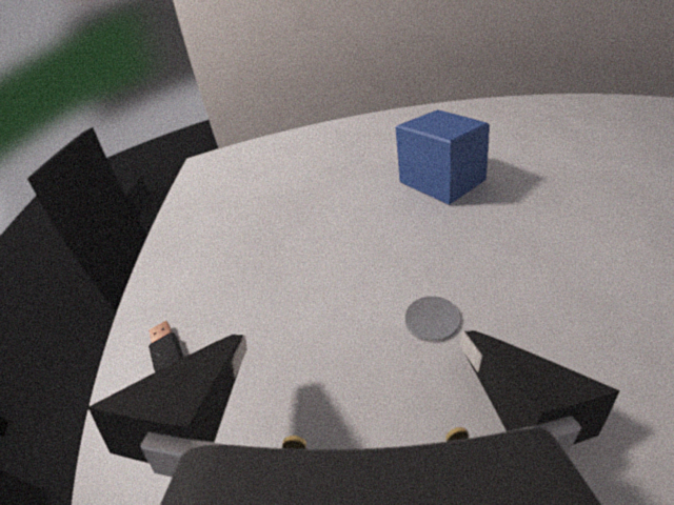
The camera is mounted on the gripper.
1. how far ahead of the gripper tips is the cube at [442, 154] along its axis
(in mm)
86
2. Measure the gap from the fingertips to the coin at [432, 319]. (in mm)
41
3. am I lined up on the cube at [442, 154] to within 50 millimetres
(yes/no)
No
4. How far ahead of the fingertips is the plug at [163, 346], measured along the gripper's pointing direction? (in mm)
22
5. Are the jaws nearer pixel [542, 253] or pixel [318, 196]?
pixel [542, 253]
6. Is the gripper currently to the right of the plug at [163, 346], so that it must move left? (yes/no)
Yes
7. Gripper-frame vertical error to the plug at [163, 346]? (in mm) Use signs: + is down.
18
